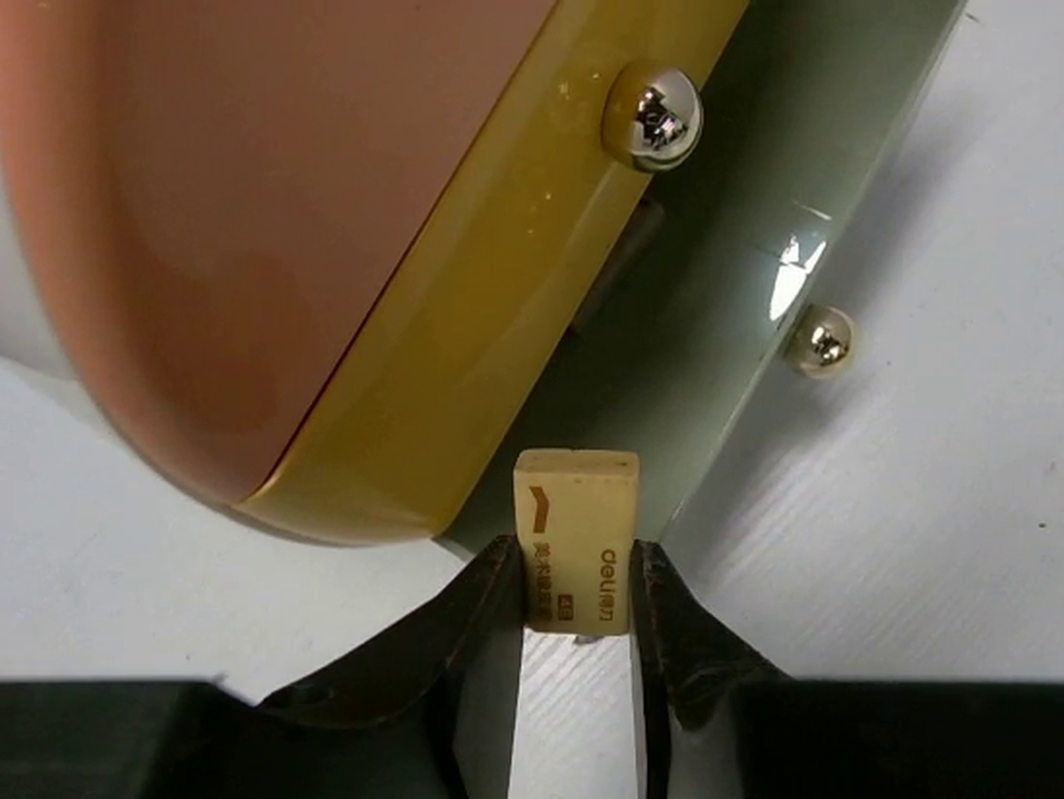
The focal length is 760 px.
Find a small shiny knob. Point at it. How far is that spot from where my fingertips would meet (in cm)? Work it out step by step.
Where the fingertips would meet: pixel (578, 558), depth ≈ 14.9 cm
Small shiny knob: pixel (652, 115), depth ≈ 16.2 cm
Ahead = object depth - fingertip depth = 16.2 - 14.9 = 1.3 cm
Right of the fingertips ≈ 1.5 cm
Down from the fingertips ≈ -9.3 cm
Distance = sqrt(ahead^2 + right^2 + down^2) = sqrt(1.3^2 + 1.5^2 + (-9.3)^2) = 9.5 cm
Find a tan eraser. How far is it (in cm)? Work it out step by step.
Position in the image: (574, 493)
Edges: (576, 450), (576, 633)
Apparent size = 633 - 450 = 183 px
True size ≈ 3.5 cm
Depth = focal length * true size / apparent size = 760 * 3.5 / 183 = 14.5 cm
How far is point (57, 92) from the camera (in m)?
0.078
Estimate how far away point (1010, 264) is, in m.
0.283
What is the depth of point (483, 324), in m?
0.161
